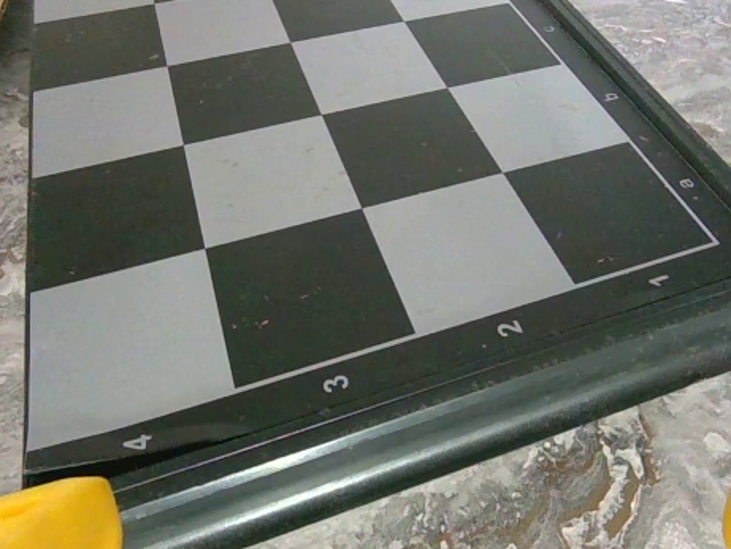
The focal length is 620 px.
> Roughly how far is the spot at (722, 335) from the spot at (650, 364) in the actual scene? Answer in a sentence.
As the crow flies, the spot at (722, 335) to the spot at (650, 364) is 19 millimeters.
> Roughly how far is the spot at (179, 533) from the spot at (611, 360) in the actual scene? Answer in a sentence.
As the crow flies, the spot at (179, 533) to the spot at (611, 360) is 108 millimeters.
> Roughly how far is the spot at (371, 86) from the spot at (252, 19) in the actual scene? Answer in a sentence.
As the crow flies, the spot at (371, 86) to the spot at (252, 19) is 56 millimeters.
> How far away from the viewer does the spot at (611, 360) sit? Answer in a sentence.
From where the picture was taken, the spot at (611, 360) is about 141 millimeters away.
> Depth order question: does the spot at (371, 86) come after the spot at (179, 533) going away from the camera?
Yes
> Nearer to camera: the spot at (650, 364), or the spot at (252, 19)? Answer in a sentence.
Of the spot at (650, 364) and the spot at (252, 19), nearest the camera position is the spot at (650, 364).
